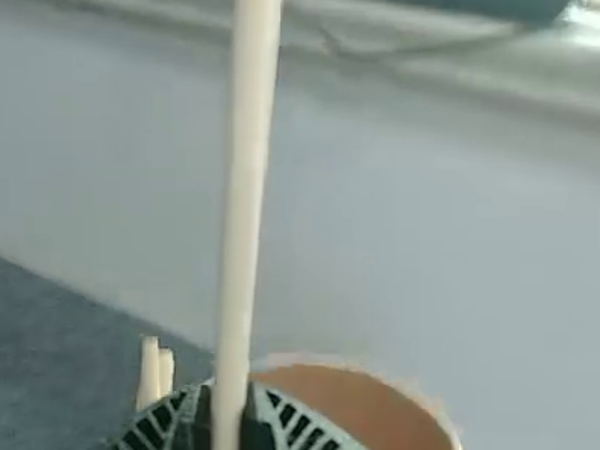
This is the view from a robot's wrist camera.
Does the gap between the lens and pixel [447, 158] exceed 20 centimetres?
Yes

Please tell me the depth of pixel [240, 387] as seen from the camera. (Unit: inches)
It's 4.7 inches away.

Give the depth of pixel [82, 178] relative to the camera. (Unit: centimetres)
I'd say 55.9 centimetres.

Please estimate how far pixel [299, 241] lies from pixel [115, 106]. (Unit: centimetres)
roughly 17.9 centimetres

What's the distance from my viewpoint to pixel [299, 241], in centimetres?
Its depth is about 46.4 centimetres.

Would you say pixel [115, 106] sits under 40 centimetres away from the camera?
No

